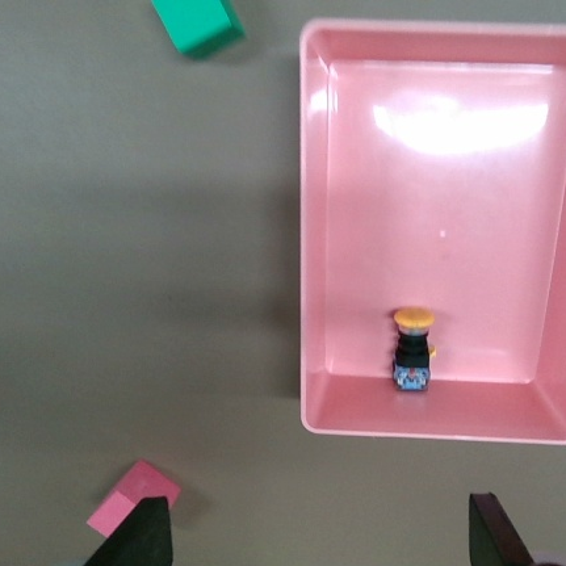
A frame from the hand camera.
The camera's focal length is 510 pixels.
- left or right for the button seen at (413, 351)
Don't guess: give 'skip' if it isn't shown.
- It's right for the button seen at (413, 351).
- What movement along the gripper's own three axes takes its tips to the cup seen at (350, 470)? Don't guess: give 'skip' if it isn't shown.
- skip
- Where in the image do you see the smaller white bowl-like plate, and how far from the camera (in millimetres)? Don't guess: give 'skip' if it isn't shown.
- skip
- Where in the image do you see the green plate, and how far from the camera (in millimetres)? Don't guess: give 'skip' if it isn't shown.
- skip
